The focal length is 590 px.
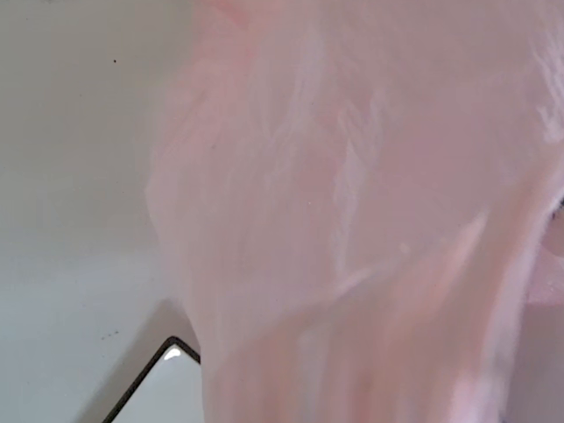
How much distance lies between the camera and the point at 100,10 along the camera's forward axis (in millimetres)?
387

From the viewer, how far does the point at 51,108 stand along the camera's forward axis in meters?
0.358

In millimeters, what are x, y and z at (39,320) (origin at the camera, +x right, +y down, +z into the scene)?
(-122, 48, 324)

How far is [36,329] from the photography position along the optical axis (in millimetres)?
321

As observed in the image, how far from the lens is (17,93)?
356mm

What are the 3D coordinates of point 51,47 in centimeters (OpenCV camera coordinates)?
(-14.4, -9.8, 37.0)

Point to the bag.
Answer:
(399, 173)

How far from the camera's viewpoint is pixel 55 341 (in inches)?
12.69

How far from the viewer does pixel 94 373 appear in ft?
1.057

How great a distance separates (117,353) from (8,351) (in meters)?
0.051

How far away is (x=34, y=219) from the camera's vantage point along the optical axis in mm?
338

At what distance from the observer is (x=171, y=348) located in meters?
0.318
